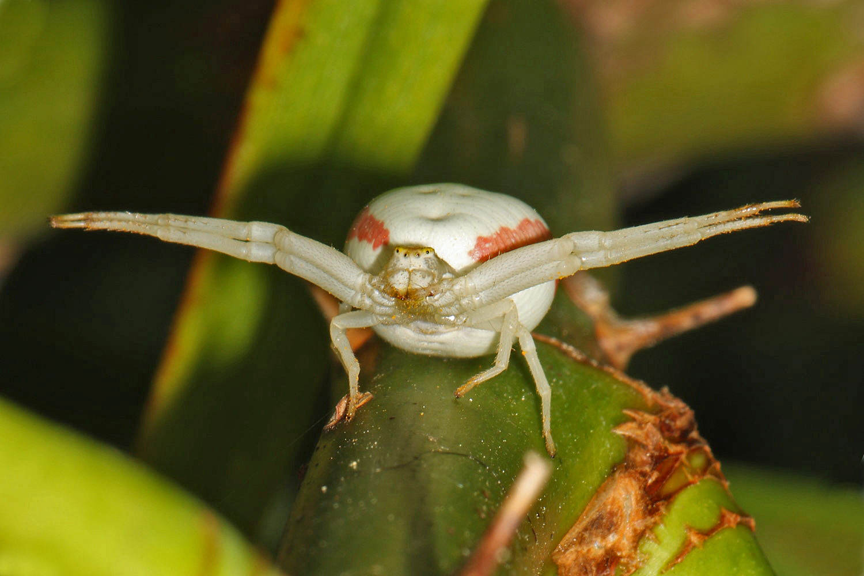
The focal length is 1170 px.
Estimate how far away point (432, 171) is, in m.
0.052
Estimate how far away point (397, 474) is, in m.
0.033
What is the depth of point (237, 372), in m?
0.050
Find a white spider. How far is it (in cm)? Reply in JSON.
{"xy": [440, 267], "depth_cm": 4.4}
